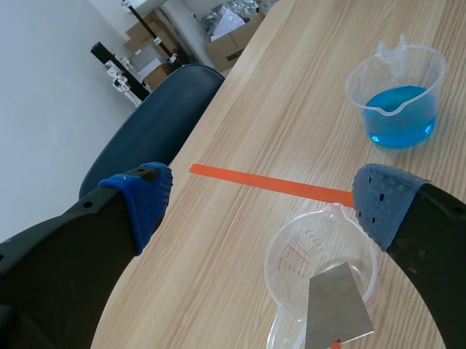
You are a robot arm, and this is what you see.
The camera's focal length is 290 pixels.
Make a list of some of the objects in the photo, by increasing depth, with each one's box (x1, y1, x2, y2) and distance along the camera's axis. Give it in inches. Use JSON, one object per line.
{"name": "metal scraper blade", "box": [305, 262, 374, 349], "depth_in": 7.9}
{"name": "clear plastic measuring cup", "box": [265, 204, 377, 349], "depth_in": 11.4}
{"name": "cup with blue liquid", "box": [347, 34, 446, 148], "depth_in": 14.1}
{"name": "orange strip", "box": [190, 164, 354, 207], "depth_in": 14.3}
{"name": "dark blue chair", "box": [79, 65, 224, 198], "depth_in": 25.5}
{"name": "cardboard box", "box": [144, 63, 173, 90], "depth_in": 84.2}
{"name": "cardboard box", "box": [205, 14, 264, 71], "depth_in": 85.7}
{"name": "cardboard box", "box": [125, 12, 178, 60], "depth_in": 88.4}

